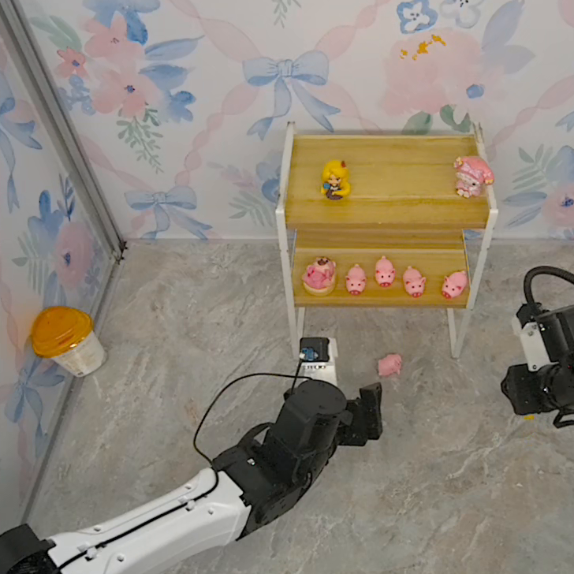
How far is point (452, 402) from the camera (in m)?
1.01
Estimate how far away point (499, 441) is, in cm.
95.8
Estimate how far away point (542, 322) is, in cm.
71.4
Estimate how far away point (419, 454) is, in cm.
94.6
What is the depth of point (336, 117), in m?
1.05
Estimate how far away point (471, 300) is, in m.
0.92
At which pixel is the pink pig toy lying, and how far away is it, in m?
(414, 283), 0.928 m
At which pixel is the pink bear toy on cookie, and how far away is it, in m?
(318, 277), 0.924 m
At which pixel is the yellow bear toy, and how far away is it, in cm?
(335, 172), 78.7 cm
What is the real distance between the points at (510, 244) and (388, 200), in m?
0.51
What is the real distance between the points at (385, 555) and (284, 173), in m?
0.56
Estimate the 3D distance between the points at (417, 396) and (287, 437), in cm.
42.5
